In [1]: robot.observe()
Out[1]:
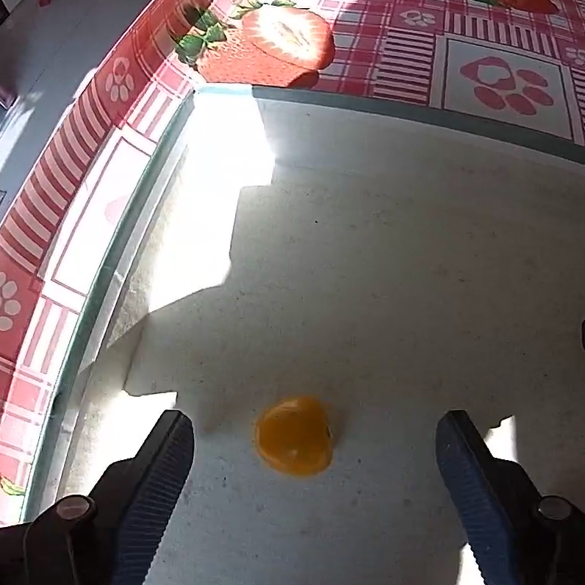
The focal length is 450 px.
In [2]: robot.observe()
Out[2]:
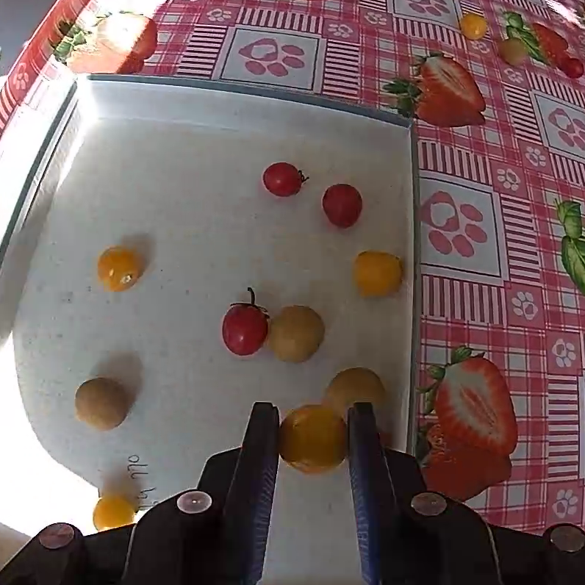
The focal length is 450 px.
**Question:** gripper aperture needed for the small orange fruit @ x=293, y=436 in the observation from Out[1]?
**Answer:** Probably around 2.1 centimetres.

